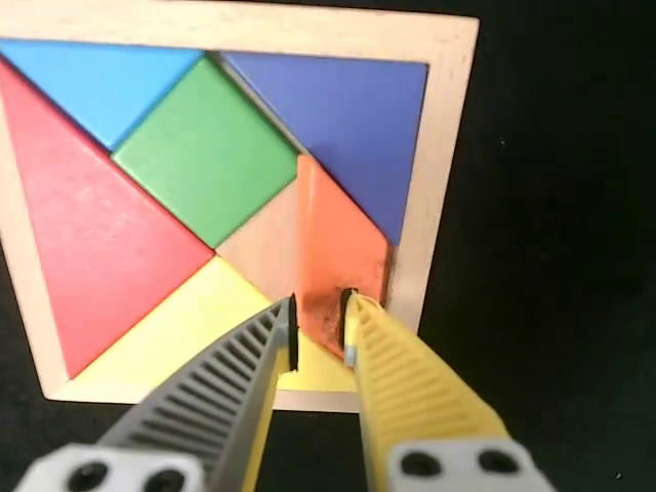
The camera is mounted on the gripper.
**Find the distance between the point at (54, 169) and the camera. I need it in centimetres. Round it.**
12

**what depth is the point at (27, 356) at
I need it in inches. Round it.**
6

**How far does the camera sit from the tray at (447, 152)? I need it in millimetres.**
119

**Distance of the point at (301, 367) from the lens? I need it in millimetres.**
149

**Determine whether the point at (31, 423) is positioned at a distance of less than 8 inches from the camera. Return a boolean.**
true

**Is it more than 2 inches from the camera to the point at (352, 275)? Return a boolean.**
true

